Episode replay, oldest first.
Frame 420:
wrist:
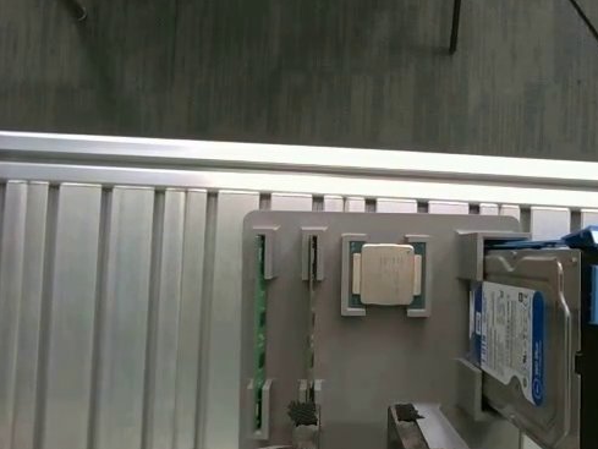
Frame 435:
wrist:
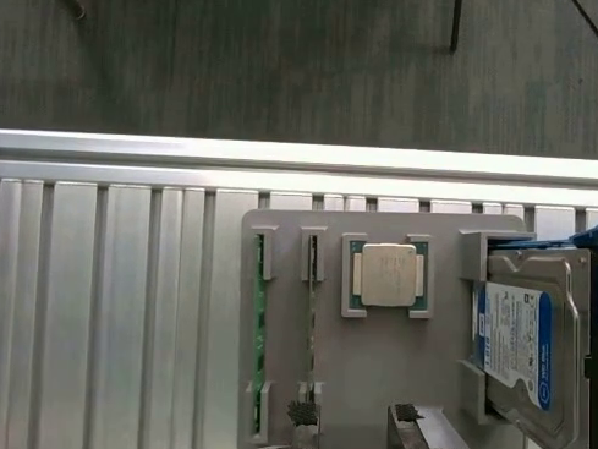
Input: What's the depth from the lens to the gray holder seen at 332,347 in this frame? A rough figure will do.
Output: Looks like 34 cm.
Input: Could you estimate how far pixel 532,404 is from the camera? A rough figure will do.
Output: Somewhere near 24 cm.
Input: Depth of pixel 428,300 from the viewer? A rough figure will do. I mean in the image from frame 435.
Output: That's 33 cm.
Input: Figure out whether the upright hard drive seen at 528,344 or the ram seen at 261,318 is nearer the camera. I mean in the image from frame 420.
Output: It looks like the upright hard drive is nearer.
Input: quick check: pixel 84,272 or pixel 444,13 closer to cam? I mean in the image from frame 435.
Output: Pixel 84,272, it seems.
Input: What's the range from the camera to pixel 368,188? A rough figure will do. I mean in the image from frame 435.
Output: The depth is 36 cm.
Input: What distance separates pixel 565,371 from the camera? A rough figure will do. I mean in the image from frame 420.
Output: Pixel 565,371 sits about 21 cm away.
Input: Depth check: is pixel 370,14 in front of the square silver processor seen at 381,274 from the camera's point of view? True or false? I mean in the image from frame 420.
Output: false
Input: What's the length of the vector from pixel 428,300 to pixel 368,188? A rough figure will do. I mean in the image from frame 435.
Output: Estimated: 9 cm.
